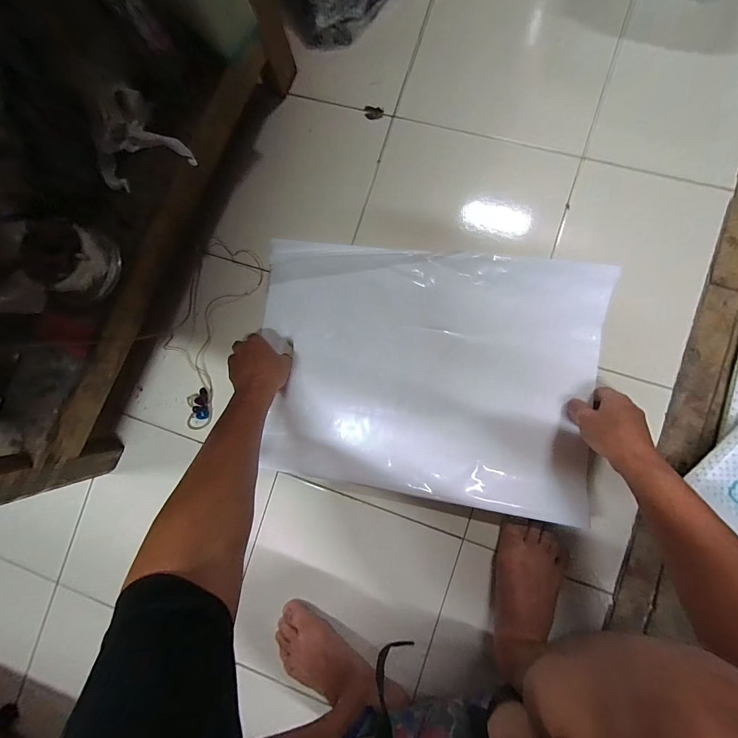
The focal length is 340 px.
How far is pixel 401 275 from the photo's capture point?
488 mm

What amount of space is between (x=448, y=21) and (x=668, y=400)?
0.665 m

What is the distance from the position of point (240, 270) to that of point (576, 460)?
0.565 metres

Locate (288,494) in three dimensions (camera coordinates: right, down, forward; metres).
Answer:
(-0.128, 0.199, 0.534)

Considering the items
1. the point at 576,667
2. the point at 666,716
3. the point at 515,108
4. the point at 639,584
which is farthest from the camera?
the point at 515,108

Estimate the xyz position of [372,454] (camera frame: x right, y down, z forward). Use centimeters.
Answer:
(0.5, 12.5, 49.2)

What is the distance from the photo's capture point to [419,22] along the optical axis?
0.544 meters

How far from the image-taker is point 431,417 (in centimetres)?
49.3

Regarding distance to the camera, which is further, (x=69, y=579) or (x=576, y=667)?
(x=69, y=579)

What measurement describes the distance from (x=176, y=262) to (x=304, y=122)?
31.2cm

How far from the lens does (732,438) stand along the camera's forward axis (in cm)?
41.0

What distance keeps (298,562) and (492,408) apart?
38.3cm

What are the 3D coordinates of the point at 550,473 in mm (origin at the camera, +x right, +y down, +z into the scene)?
(244, 140, 454)

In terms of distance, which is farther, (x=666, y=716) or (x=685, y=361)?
(x=685, y=361)

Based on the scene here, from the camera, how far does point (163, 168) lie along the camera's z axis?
1.472ft

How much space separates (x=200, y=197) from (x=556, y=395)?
58.9 cm

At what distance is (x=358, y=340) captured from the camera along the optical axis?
507 mm

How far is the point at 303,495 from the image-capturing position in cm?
54.0

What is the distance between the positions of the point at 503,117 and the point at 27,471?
82.3 cm

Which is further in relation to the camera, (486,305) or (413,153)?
(413,153)

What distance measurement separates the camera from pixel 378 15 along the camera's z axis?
56.1 cm

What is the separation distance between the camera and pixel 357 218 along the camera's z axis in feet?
1.764

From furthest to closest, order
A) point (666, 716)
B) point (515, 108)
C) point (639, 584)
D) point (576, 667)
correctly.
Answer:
point (515, 108) → point (639, 584) → point (576, 667) → point (666, 716)
